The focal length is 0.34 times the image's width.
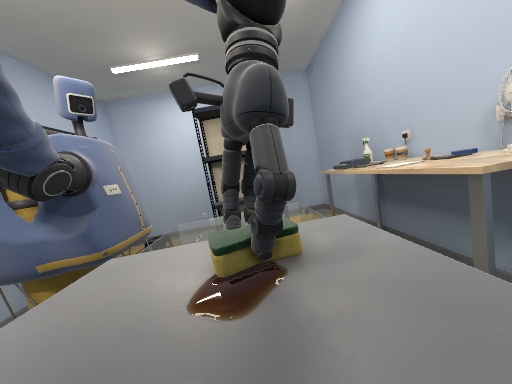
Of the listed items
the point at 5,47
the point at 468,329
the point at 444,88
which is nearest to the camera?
the point at 468,329

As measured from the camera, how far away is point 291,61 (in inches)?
129.34

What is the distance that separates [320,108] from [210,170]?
86.17 inches

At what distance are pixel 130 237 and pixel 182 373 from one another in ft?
2.822

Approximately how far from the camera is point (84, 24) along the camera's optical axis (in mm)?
1907

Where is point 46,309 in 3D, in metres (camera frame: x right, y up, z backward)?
(-0.204, -0.115, -0.189)

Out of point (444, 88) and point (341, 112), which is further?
point (341, 112)

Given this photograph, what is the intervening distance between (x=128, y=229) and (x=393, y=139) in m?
2.243

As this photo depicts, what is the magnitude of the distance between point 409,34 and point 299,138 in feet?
7.493

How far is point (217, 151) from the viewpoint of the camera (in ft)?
8.687

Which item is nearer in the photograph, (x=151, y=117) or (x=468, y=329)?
(x=468, y=329)

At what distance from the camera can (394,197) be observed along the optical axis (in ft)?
6.557

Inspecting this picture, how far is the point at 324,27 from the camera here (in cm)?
258.8

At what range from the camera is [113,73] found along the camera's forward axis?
2636 millimetres

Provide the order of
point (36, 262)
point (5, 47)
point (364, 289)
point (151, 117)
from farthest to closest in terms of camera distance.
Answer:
point (151, 117) → point (5, 47) → point (36, 262) → point (364, 289)

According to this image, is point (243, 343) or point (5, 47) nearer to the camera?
point (243, 343)

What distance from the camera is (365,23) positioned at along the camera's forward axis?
1951 mm

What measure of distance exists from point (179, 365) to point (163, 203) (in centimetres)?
406.0

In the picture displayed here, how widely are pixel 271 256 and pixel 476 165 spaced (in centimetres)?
98.1

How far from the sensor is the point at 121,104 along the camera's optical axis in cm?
355.4

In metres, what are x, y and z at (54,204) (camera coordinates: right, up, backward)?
(-0.719, -0.045, -0.690)

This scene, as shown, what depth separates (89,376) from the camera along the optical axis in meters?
0.108

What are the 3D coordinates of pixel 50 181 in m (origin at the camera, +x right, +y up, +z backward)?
(-0.593, 0.030, -0.558)
